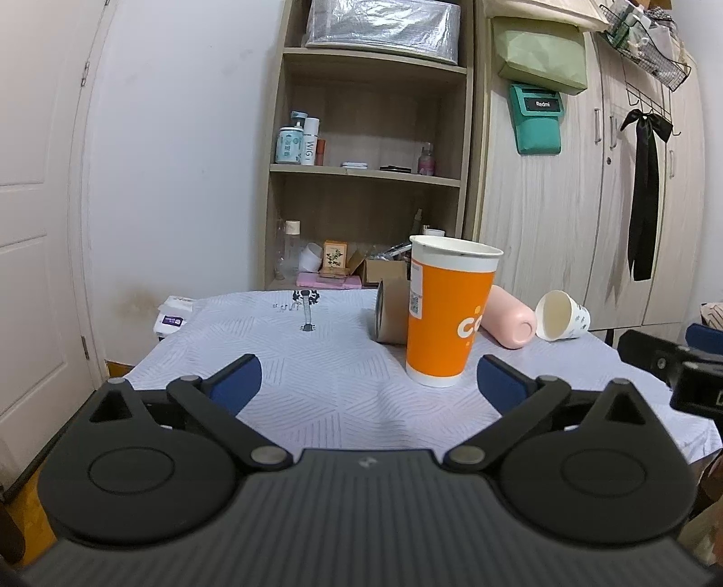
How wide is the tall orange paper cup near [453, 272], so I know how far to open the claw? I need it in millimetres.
68
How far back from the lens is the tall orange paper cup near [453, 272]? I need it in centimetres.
27.7
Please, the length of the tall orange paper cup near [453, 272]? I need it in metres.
0.148
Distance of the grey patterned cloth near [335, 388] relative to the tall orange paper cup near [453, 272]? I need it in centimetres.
14.7
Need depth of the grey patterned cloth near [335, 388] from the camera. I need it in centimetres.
29.6
